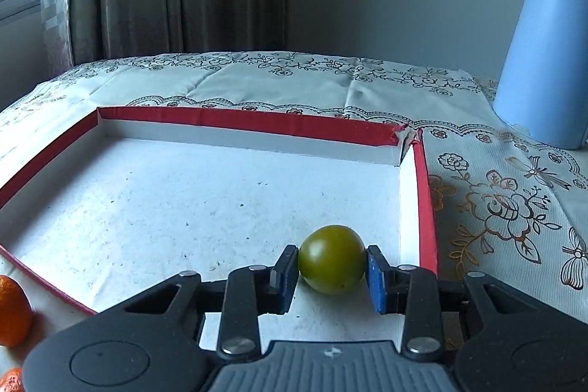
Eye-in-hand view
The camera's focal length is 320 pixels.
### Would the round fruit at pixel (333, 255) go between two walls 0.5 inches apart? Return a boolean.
false

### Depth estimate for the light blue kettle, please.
12 inches, roughly.

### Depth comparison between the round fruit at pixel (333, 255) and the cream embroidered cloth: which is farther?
The cream embroidered cloth, I'd say.

